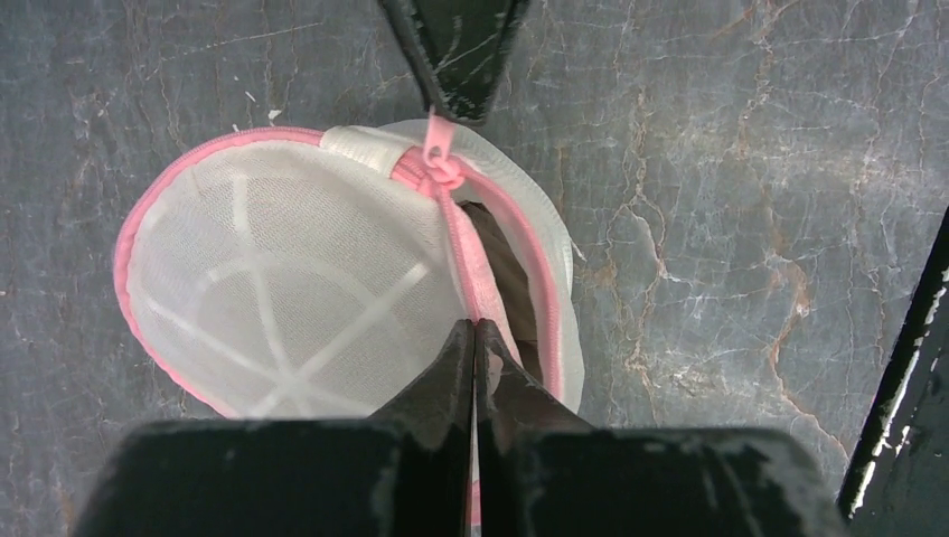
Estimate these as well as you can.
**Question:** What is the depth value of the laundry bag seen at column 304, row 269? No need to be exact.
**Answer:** around 16 centimetres

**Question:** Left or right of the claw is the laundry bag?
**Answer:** left

